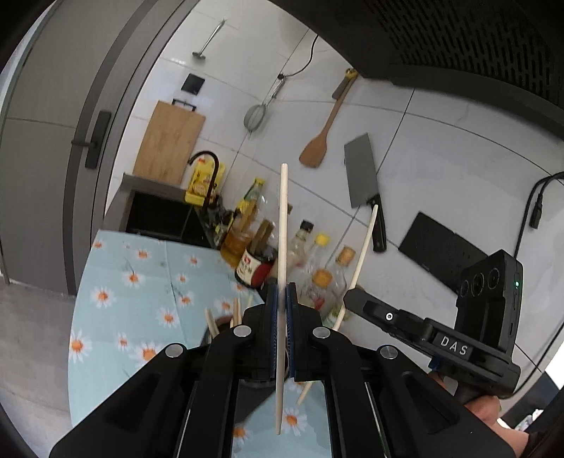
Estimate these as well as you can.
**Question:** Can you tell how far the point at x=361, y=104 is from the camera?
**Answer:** 51.8 cm

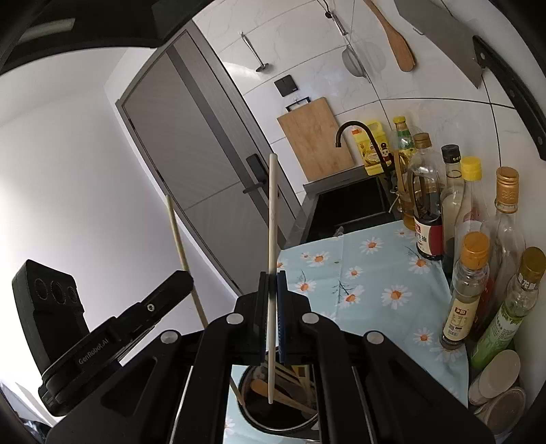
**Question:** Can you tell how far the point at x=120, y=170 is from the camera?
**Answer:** 122.4 cm

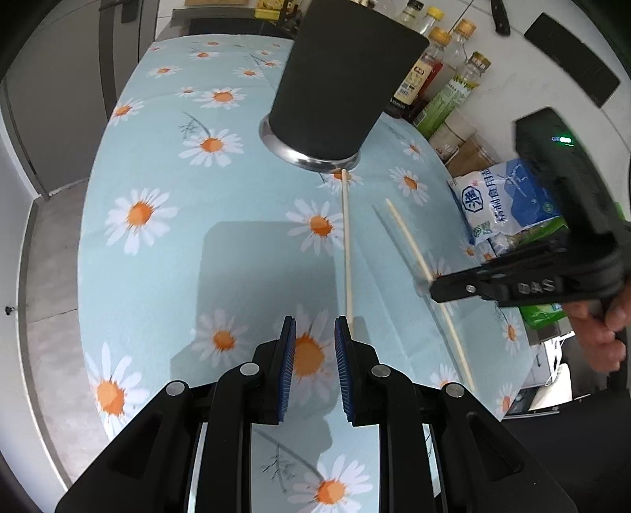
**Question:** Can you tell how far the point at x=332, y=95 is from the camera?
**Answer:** 16.3 cm

